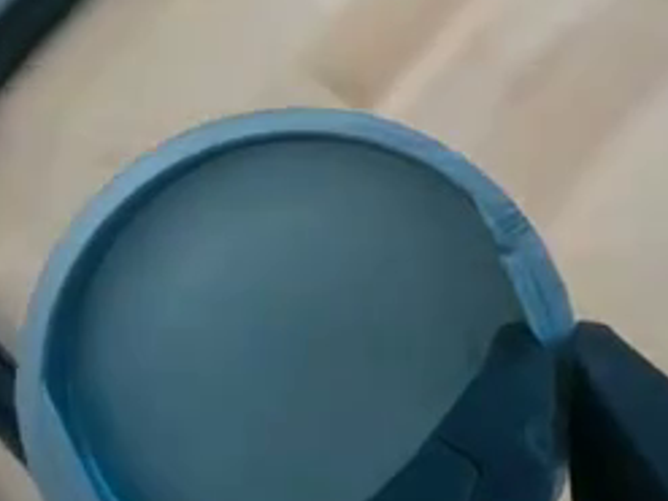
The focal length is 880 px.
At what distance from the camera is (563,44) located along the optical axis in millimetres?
386

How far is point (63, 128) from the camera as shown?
0.441m

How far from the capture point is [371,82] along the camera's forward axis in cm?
40.6

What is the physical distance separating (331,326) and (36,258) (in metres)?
0.344

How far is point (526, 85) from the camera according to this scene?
1.274ft

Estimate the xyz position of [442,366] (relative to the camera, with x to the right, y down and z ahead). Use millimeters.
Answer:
(14, 15, 115)

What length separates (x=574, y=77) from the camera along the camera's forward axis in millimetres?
383

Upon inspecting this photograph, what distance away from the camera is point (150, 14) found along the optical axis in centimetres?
43.8

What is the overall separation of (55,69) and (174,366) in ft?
1.165

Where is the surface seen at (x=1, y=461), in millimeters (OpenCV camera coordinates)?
(-146, 94, 420)

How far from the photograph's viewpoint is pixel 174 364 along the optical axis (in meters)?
0.126

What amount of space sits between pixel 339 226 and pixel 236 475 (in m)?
0.036

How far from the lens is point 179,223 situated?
0.127 metres

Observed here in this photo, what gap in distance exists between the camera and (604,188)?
1.229 feet

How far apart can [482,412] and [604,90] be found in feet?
1.087

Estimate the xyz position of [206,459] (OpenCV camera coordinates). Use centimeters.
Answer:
(-1.7, 2.8, 12.3)

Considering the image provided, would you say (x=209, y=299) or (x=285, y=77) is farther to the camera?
(x=285, y=77)

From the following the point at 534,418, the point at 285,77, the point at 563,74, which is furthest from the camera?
the point at 285,77

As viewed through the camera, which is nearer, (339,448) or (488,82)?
(339,448)

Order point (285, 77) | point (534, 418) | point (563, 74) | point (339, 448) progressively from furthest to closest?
point (285, 77), point (563, 74), point (339, 448), point (534, 418)

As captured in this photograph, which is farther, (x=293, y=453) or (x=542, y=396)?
(x=293, y=453)

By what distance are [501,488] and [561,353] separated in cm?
3.4
